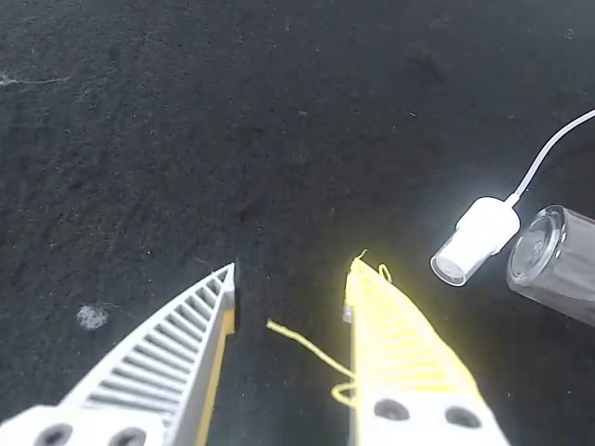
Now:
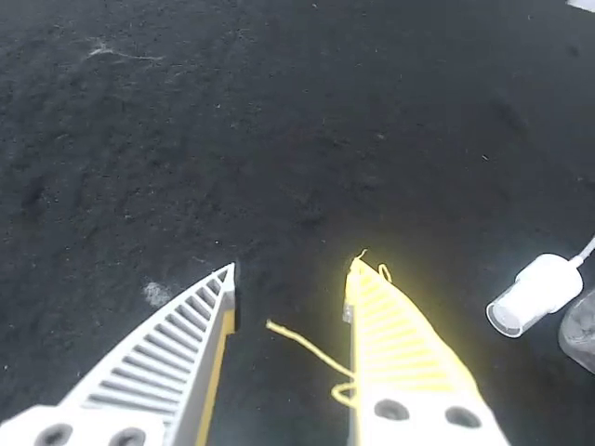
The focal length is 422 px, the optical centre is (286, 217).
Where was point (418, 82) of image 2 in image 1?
[336, 52]
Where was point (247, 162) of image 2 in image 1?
[171, 165]
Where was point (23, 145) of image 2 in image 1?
out of view
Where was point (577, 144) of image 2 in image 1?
[504, 83]
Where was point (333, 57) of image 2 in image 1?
[246, 43]
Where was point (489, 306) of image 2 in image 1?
[432, 259]
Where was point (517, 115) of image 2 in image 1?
[439, 66]
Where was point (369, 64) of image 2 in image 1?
[284, 43]
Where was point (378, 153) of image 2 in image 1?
[305, 131]
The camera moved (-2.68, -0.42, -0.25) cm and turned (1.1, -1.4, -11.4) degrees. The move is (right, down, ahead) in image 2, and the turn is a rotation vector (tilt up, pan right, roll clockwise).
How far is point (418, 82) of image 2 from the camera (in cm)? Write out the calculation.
In image 1: (336, 52)
Lens distortion: small
With the camera's turn undone = (336, 52) rotated by (-1.1, 1.4, 11.4) degrees = (377, 75)
Shift in x = 377 − 418 = -41 px
Pixels from centre = 377 − 286 = 91 px
Depth = (focal length × move right − pixels from centre × move ahead) / shift = (422 × (-2.68) − 91 × (-0.25)) / (-41) = (-1130.96 − (-22.75)) / (-41) = -1108.21 / (-41) = 27.0 cm
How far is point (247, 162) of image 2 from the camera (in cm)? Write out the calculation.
In image 1: (171, 165)
Lens distortion: small
With the camera's turn undone = (171, 165) rotated by (-1.1, 1.4, 11.4) degrees = (194, 153)
Shift in x = 194 − 247 = -53 px
Pixels from centre = 194 − 286 = -92 px
Depth = (focal length × move right − pixels from centre × move ahead) / shift = (422 × (-2.68) − (-92) × (-0.25)) / (-53) = (-1130.96 − 23) / (-53) = -1153.96 / (-53) = 21.8 cm
